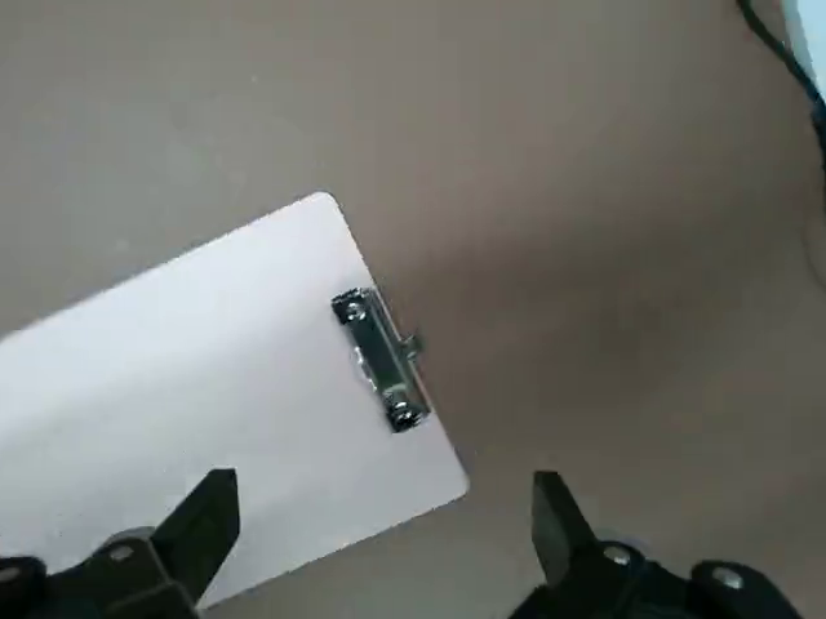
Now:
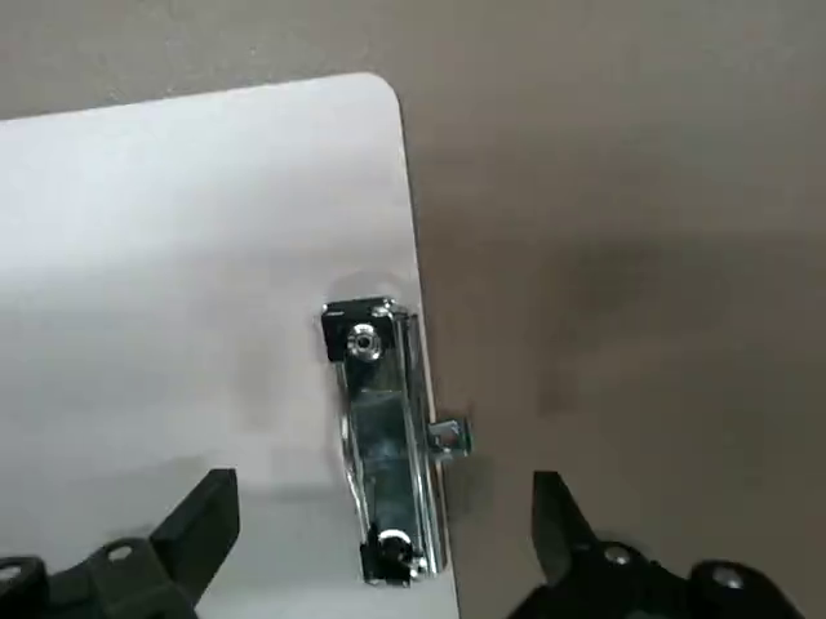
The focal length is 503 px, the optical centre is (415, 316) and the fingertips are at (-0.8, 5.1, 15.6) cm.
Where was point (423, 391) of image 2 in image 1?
[390, 327]
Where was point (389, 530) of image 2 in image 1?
[396, 400]
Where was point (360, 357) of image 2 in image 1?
[355, 319]
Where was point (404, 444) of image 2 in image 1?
[389, 355]
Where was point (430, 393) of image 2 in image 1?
[394, 328]
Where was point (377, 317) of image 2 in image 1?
[356, 298]
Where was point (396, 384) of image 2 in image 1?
[376, 327]
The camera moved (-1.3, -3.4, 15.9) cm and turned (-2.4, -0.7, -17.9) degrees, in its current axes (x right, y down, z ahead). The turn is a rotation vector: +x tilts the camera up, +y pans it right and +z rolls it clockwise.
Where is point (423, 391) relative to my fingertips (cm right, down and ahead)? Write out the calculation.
Match in image 1: (390, 327)
Lens distortion: small
Without the rotation = (390, 327) rotated by (2.4, 0.7, 17.9) degrees = (397, 299)
Shift in y = 299 - 391 = -92 px
Pixels from centre = 299 - 316 = -17 px
Depth = (focal length * move down - pixels from centre * move ahead) / shift = (503 * (-3.4) - (-17) * 15.9) / (-92) = (-1710.2 - (-270.3)) / (-92) = -1439.9 / (-92) = 15.7 cm
Right of the camera = (x - centre x) * depth / focal length = (423 - 415) * 15.7 / 503 = 0.2 cm
Down from the camera = (y - centre y) * depth / focal length = (391 - 316) * 15.7 / 503 = 2.3 cm
Offset = (right, down, depth) - fingertips = (0.2, 2.3, 15.7) - (-0.8, 5.1, 15.6) = (1.0, -2.8, 0.1) cm
Between the fingers? no
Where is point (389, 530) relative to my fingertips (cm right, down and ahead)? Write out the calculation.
Match in image 1: (396, 400)
Lens distortion: small
Without the rotation = (396, 400) rotated by (2.4, 0.7, 17.9) degrees = (381, 370)
Shift in y = 370 - 530 = -160 px
Pixels from centre = 370 - 316 = 54 px
Depth = (focal length * move down - pixels from centre * move ahead) / shift = (503 * (-3.4) - 54 * 15.9) / (-160) = (-1710.2 - 858.6) / (-160) = -2568.8 / (-160) = 16.1 cm
Right of the camera = (x - centre x) * depth / focal length = (389 - 415) * 16.1 / 503 = -0.8 cm
Down from the camera = (y - centre y) * depth / focal length = (530 - 316) * 16.1 / 503 = 6.8 cm
Offset = (right, down, depth) - fingertips = (-0.8, 6.8, 16.1) - (-0.8, 5.1, 15.6) = (0.0, 1.7, 0.5) cm
Between the fingers? no
